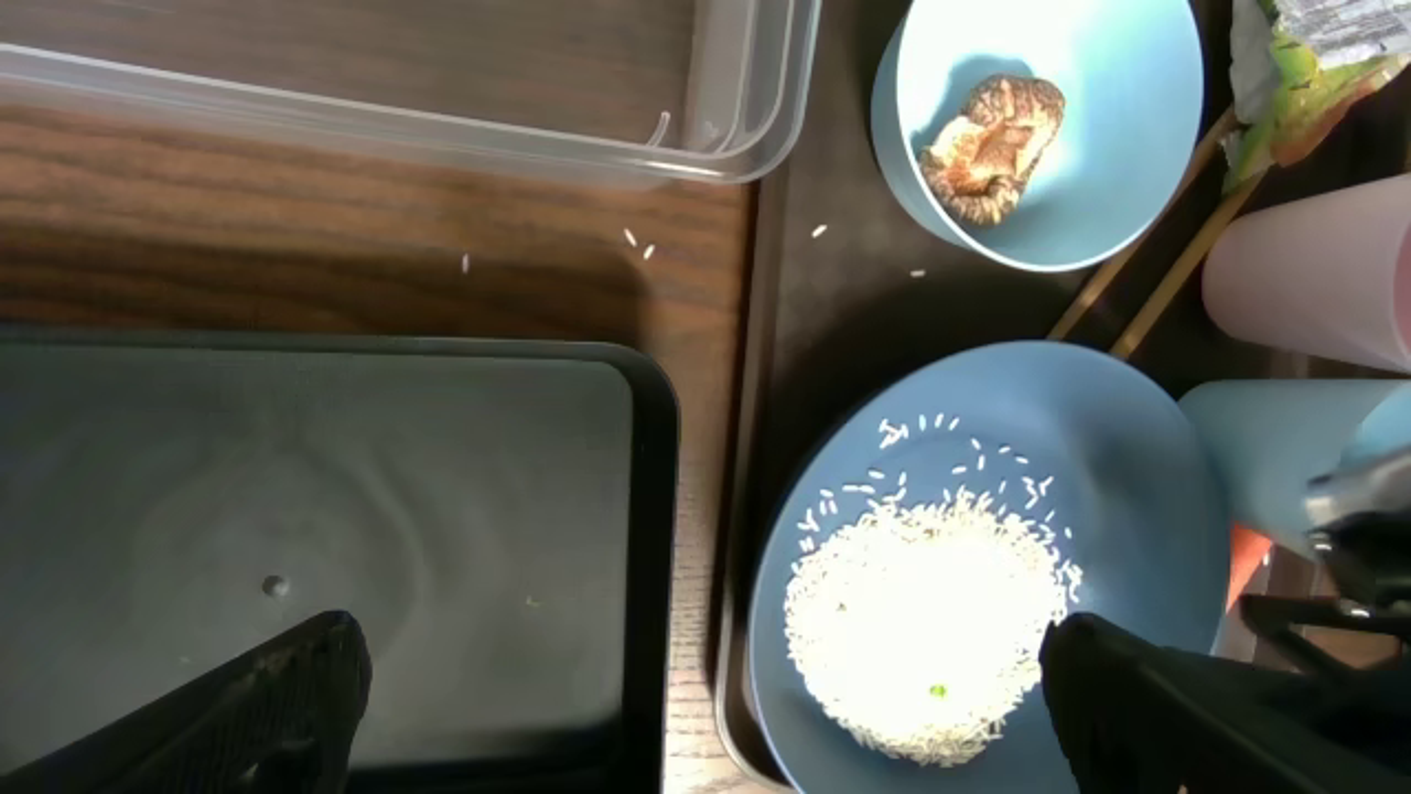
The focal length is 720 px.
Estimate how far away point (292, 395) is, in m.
0.24
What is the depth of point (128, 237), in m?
0.23
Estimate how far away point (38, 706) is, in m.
0.24
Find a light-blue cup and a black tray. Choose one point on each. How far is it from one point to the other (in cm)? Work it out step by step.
Light-blue cup: pixel (1286, 431), depth ≈ 26.5 cm
Black tray: pixel (428, 475), depth ≈ 25.7 cm
Gap in the image plane ≈ 31.7 cm
Depth gap = 26.5 - 25.7 = 0.8 cm
Total distance = sqrt(gap in the image plane^2 + depth gap^2) = sqrt(31.7^2 + 0.8^2) = 31.7 cm
